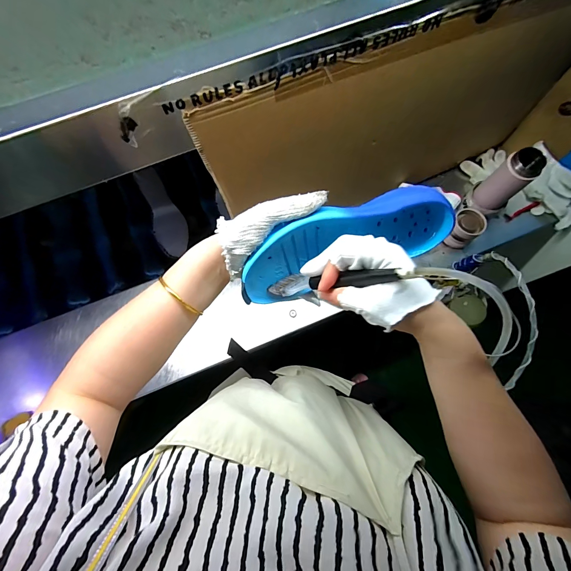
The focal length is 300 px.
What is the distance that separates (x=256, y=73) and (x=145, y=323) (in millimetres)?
295

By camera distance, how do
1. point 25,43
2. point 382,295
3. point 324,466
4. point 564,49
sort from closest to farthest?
point 324,466 < point 382,295 < point 25,43 < point 564,49

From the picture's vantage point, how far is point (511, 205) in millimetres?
721

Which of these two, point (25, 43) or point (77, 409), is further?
point (25, 43)

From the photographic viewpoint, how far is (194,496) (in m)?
0.20

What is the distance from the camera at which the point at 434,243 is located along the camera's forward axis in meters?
0.36

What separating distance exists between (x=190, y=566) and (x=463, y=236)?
701mm

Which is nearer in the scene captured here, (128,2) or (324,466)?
(324,466)

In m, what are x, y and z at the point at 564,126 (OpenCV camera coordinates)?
(0.583, -0.332, 0.624)

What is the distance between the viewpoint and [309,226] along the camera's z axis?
0.32 m

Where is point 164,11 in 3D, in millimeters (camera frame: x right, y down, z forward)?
(-137, -311, 339)

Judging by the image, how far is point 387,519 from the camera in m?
0.20

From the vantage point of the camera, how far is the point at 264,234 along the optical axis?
0.30 m

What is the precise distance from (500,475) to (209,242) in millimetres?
339

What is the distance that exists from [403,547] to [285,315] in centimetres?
49.8

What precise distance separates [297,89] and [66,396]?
407mm

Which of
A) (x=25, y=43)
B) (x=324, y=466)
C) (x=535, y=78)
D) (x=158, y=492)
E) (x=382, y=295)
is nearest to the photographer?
(x=158, y=492)

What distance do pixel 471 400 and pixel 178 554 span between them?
24.8 cm

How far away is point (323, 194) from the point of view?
306mm

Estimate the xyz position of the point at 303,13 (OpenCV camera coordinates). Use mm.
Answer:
(20, -301, 331)

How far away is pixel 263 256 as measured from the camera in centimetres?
32.0

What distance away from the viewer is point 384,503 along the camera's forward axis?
0.676 ft

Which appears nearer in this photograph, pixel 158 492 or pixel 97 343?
pixel 158 492
